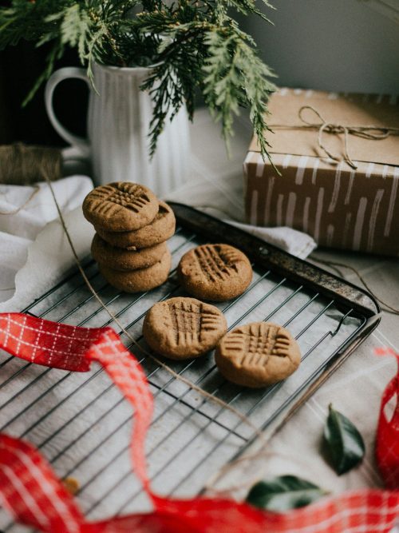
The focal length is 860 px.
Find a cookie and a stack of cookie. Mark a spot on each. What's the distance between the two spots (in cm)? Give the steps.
Cookie: pixel (258, 355), depth ~ 60.4 cm
Stack of cookie: pixel (130, 235), depth ~ 64.1 cm
Gap in the image plane ~ 12.6 cm
Depth gap = 64.1 - 60.4 = 3.7 cm
Straight-line distance = sqrt(gap in the image plane**2 + depth gap**2) = sqrt(12.6**2 + 3.7**2) = 13.1 cm
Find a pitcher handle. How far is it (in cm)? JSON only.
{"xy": [50, 109], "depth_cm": 76.0}
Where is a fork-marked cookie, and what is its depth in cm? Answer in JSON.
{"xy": [183, 328], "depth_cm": 63.2}
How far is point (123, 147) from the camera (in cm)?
74.6
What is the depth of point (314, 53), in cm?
81.7
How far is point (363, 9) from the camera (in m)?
0.77
